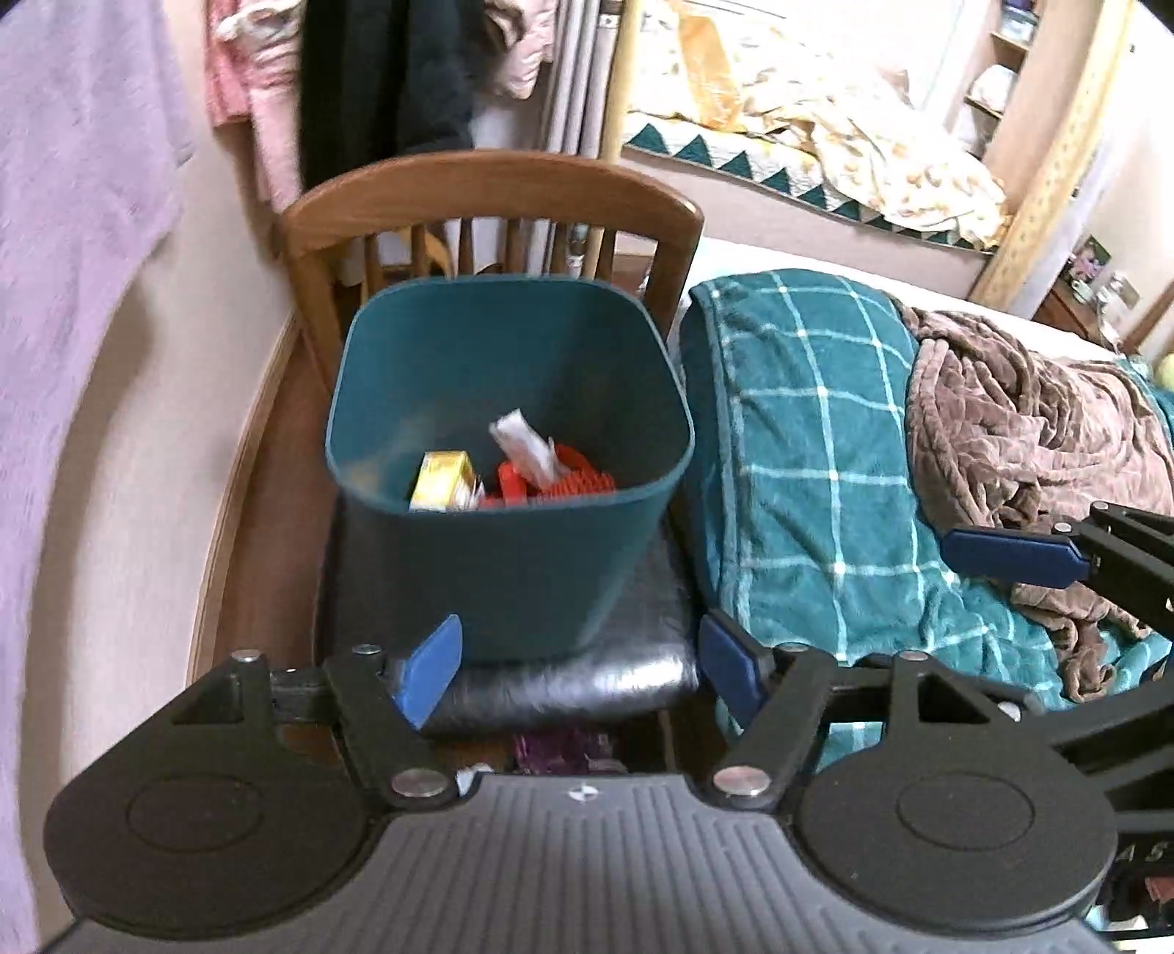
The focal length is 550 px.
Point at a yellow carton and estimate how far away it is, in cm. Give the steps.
Location: (442, 481)
Opposite edges: (417, 481), (475, 481)
Span in pixels = 475 - 417 = 58 px
Actual span ~ 5.7 cm
Depth = focal length * actual span / span in pixels = 550 * 5.7 / 58 = 54.1 cm
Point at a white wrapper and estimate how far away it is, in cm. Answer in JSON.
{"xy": [523, 446], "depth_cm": 49.5}
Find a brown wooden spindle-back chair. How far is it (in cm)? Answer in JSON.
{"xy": [485, 193], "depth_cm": 50.8}
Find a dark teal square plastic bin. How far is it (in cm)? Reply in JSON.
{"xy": [514, 558], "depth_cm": 33.3}
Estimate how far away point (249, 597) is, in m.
0.955
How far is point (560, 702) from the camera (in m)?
0.518
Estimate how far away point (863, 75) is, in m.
1.384
